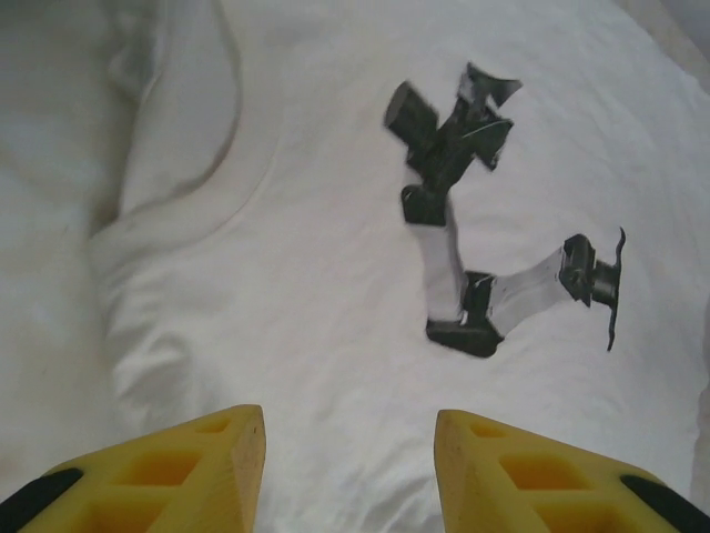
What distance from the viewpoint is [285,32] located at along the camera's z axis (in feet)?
0.788

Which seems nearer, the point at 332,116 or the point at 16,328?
the point at 16,328

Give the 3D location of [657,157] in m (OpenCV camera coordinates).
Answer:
(0.333, -0.122, 0.464)

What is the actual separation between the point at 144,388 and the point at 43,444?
0.043 meters

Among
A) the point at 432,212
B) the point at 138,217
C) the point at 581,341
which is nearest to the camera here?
the point at 138,217

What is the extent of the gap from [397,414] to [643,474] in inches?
8.75

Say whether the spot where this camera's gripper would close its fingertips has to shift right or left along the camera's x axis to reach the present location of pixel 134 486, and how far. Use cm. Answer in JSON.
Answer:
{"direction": "left", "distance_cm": 3.0}

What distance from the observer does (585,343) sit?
0.390 meters

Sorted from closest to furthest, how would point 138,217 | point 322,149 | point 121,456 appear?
point 121,456
point 138,217
point 322,149

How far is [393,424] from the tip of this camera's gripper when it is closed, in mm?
195

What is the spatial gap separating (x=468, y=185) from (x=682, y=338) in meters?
0.372

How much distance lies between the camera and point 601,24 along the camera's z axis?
1.340 ft

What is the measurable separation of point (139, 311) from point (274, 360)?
7.3 centimetres

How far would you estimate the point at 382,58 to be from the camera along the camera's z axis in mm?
274

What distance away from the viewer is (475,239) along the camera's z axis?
316 mm

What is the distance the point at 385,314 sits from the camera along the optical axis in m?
0.274

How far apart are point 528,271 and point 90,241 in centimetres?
30.2

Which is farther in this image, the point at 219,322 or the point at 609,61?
the point at 609,61

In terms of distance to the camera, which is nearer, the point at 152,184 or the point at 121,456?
the point at 121,456

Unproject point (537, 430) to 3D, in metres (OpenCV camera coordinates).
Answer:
(0.154, 0.130, 0.352)

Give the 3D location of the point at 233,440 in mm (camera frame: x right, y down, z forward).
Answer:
(-19, 29, 74)

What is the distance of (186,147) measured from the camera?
21.3cm

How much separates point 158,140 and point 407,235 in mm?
156

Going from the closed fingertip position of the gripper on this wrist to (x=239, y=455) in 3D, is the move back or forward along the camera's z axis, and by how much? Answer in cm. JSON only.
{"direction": "back", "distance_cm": 1.9}

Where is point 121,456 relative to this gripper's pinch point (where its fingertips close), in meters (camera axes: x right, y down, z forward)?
(-0.036, -0.005, -0.026)

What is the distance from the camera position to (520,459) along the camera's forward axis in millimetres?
70

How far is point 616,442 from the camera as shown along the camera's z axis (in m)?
0.415
